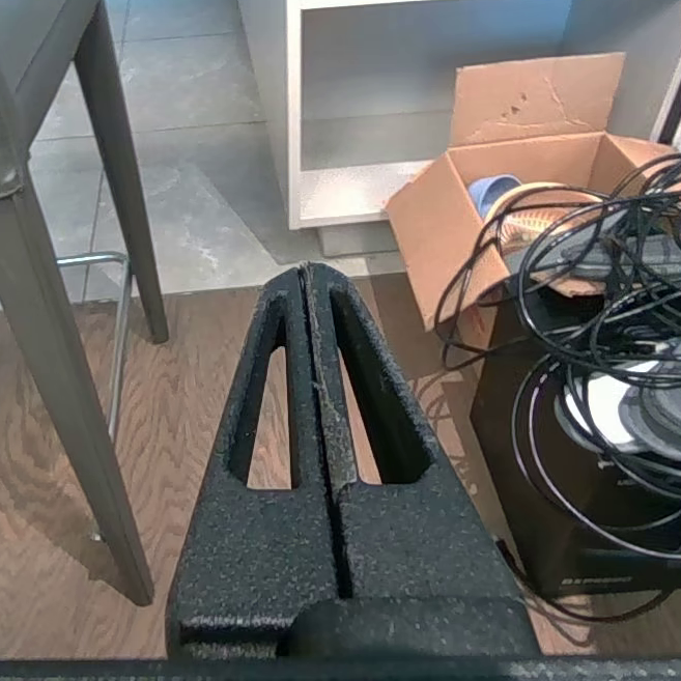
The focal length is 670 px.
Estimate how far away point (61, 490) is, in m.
0.870
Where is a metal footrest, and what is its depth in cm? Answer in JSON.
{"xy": [107, 257], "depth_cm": 97.9}
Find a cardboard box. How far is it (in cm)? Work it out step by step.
Position in the image: (531, 135)
Endpoints: (396, 240), (622, 66)
Apparent size = sqrt((622 - 396)^2 + (240 - 66)^2) = 285 px
Actual size ≈ 39.7 cm
Distance = focal length * actual size / apparent size = 670 * 39.7 / 285 = 93.3 cm
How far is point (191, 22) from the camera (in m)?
2.067
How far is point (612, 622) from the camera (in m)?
0.708
